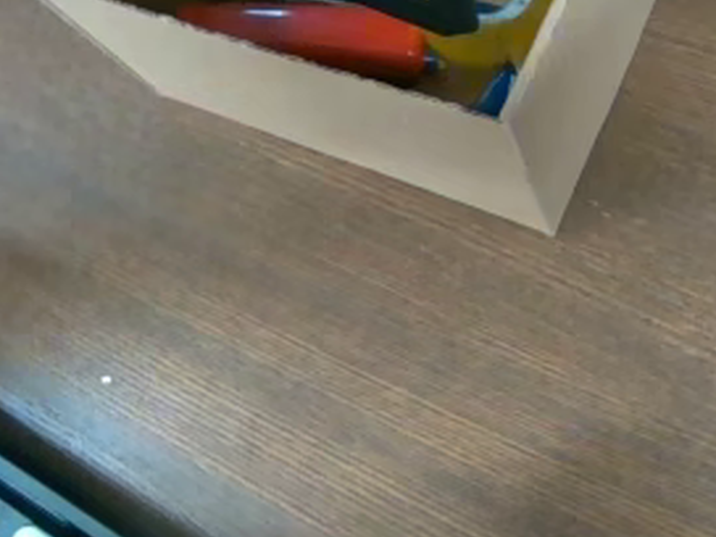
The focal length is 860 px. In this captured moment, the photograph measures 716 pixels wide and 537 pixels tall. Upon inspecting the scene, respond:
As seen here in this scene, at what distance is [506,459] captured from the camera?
0.296 meters

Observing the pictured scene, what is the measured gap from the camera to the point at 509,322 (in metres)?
0.308

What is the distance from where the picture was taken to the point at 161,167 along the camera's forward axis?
0.376 meters

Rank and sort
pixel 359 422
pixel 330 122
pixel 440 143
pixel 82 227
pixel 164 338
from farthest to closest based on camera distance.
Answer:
pixel 82 227 > pixel 164 338 > pixel 359 422 > pixel 330 122 > pixel 440 143

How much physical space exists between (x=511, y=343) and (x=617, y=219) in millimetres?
59

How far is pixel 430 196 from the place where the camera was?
330 millimetres

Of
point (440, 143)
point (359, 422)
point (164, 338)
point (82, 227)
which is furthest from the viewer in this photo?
point (82, 227)

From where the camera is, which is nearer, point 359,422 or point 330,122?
point 330,122

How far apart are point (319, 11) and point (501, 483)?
186 mm

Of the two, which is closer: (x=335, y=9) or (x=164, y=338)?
(x=335, y=9)

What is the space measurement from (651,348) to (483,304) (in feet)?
0.200

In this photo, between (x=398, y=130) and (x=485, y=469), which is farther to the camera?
(x=485, y=469)

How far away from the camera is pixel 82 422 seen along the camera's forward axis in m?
0.357

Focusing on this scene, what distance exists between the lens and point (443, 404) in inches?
12.13

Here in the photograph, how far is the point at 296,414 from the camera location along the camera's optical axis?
0.326 metres

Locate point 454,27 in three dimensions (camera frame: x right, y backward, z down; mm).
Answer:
(31, -265, -76)

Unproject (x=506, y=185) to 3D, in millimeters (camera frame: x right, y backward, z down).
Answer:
(48, -274, -27)

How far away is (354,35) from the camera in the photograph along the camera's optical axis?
1.052ft

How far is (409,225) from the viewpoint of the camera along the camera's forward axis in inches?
12.99

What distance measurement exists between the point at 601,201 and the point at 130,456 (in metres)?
0.207

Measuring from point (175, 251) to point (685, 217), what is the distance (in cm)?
20.4

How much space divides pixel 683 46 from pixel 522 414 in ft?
0.491

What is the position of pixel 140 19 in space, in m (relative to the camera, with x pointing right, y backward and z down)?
(-0.070, -0.274, -0.080)
